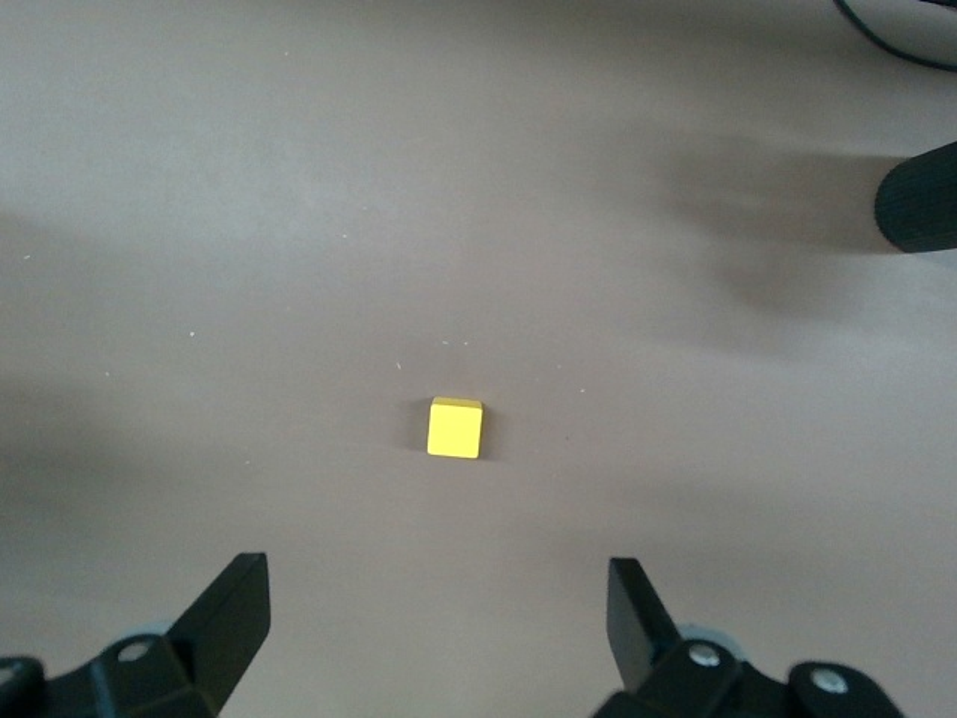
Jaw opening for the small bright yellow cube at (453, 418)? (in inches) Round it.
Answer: Around 2 inches.
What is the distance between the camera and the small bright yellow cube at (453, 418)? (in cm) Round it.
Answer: Around 56 centimeters.
